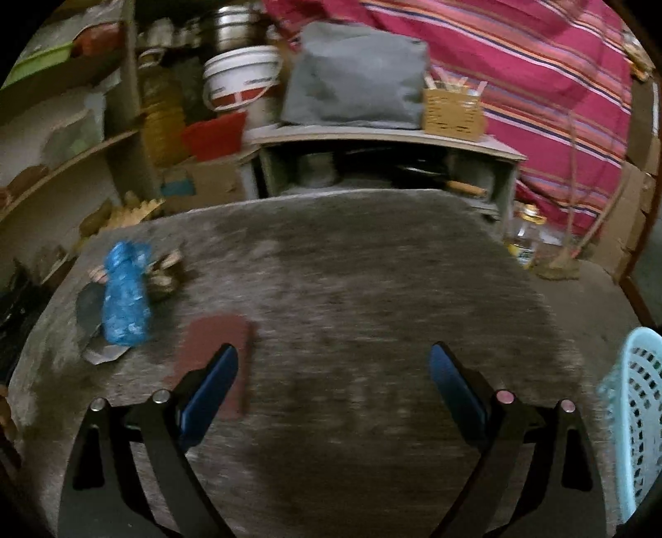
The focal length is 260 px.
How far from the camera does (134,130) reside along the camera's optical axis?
50.4cm

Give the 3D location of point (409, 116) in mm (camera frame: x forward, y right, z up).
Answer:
(598, 219, 439)

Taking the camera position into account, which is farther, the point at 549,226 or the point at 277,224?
the point at 549,226

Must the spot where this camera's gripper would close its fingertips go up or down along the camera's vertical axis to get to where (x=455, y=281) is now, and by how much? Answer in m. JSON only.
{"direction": "up", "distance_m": 0.028}

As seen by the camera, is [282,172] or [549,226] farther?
[549,226]

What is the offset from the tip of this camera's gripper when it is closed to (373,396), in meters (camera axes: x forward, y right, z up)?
(0.020, 0.025, -0.044)

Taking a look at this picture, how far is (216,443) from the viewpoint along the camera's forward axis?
0.408ft

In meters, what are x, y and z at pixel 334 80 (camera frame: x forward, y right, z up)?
(0.594, 0.008, 0.563)

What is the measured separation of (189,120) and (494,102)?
1.220 m

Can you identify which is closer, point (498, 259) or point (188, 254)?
point (498, 259)

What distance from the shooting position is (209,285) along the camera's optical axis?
0.803ft

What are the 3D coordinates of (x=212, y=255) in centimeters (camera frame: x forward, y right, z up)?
(28.3, -14.4, 1.9)

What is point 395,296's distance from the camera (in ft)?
0.703

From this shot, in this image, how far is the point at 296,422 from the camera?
0.138m

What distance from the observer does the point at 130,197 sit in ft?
2.000

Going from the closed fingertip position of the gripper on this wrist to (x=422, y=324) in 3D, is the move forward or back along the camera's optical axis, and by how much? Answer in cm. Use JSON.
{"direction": "forward", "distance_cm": 6.0}

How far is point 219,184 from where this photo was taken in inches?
24.52

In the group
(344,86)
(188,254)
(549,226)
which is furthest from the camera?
(549,226)

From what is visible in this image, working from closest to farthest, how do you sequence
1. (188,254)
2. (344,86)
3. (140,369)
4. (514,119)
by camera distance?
(140,369) → (188,254) → (344,86) → (514,119)

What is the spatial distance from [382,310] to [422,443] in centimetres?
11.0

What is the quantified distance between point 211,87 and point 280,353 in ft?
3.301

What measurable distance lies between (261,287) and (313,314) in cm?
6.4

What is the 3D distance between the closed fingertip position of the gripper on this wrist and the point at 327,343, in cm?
5.8

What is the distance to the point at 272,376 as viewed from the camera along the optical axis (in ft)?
0.541

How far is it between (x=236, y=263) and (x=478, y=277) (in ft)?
0.837

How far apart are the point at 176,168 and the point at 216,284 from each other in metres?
0.623

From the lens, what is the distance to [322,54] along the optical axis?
0.544 metres
